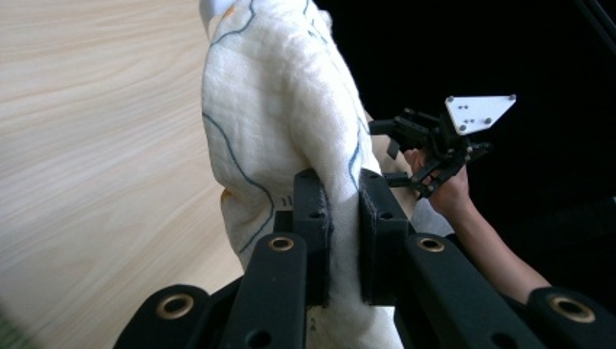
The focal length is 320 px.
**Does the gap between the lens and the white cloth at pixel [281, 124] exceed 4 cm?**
yes

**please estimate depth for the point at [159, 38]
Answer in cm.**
35 cm

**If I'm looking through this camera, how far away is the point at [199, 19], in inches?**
16 in

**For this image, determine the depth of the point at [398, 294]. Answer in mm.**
78 mm

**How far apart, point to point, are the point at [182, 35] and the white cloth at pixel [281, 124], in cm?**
34 cm

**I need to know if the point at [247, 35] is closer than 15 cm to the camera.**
yes

